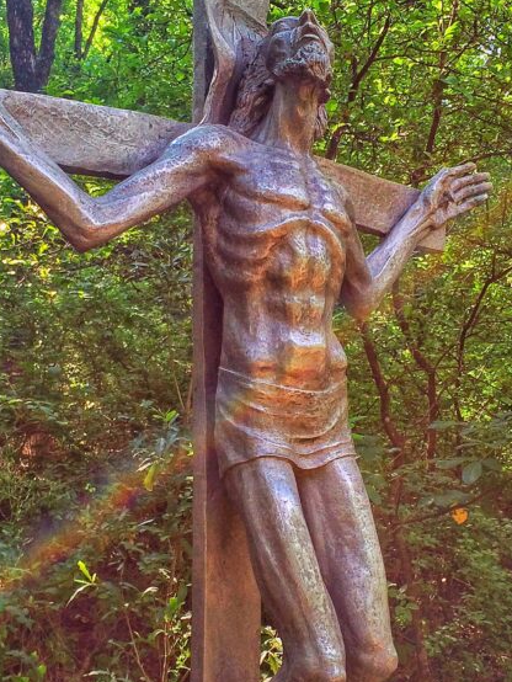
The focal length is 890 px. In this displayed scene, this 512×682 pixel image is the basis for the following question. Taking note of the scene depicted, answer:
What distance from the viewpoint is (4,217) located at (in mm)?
6236

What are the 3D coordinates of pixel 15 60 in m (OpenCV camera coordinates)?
(-2.70, -3.13, 10.12)

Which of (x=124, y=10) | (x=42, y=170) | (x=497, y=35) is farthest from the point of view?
(x=124, y=10)

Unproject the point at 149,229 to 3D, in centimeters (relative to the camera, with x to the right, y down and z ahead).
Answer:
(-70, -73, 589)

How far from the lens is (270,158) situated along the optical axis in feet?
9.75

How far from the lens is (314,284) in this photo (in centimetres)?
289

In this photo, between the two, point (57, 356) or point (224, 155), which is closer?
point (224, 155)

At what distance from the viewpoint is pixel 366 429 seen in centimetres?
574

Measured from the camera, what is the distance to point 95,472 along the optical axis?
5.58 metres

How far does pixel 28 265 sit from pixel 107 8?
1203 cm

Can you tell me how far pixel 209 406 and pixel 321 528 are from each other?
1.75ft

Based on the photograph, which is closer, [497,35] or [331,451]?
[331,451]

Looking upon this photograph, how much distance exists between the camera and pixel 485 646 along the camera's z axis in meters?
5.53

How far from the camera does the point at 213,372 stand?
116 inches

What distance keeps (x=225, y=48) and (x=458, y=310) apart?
2.70m

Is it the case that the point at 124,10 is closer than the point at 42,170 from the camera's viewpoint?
No

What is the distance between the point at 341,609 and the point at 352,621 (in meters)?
0.05

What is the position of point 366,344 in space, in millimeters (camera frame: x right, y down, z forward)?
(606, 20, 4916)

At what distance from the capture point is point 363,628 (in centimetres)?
259

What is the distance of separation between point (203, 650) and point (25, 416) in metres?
3.49

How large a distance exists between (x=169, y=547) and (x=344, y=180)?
2.39 meters

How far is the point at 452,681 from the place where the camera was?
5393mm

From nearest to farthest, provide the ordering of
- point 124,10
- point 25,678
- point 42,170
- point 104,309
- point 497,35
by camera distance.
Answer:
point 42,170 → point 25,678 → point 497,35 → point 104,309 → point 124,10
